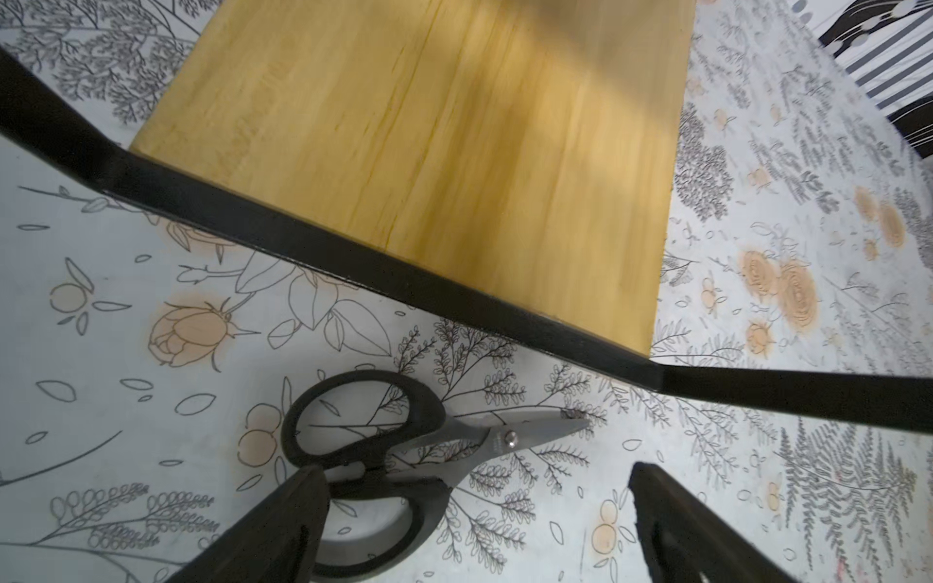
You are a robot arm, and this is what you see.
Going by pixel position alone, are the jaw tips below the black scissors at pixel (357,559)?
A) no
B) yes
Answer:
A
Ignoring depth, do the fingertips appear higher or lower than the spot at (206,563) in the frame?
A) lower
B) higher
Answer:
B
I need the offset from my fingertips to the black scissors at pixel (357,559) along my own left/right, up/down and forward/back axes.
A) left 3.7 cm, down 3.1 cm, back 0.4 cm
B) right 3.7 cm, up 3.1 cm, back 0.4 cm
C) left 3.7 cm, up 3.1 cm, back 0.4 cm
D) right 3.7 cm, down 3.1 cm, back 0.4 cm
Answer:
A
